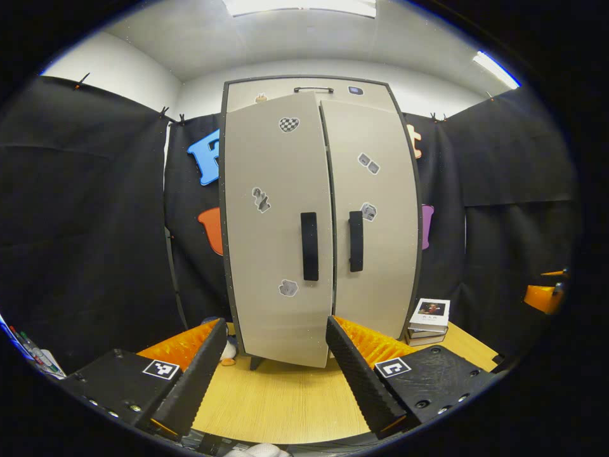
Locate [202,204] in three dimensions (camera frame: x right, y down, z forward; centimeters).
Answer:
(-55.0, -15.0, 98.9)

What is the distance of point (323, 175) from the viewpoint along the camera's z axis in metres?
0.401

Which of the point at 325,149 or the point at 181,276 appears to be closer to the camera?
the point at 325,149

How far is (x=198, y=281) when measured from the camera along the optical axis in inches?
39.70

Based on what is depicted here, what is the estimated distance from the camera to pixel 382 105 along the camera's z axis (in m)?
0.480

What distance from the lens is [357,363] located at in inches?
3.26

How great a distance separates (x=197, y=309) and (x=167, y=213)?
0.681 metres

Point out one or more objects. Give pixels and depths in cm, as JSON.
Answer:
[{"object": "grey shoe cabinet", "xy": [314, 101], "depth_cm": 37.1}, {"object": "black handles", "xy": [309, 246], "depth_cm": 40.9}]

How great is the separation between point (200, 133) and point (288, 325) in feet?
3.925

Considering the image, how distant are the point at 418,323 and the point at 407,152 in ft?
2.159

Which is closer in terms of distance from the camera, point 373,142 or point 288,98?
point 288,98

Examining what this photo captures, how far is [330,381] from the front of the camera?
0.462 m

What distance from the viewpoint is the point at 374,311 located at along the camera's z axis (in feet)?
1.558

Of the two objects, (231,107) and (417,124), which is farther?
(417,124)

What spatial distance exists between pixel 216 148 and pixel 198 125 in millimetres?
240

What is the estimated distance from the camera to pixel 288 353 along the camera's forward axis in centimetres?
45.9

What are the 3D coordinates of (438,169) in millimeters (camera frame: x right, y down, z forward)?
(914, -442, 1097)

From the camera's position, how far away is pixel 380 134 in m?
0.450
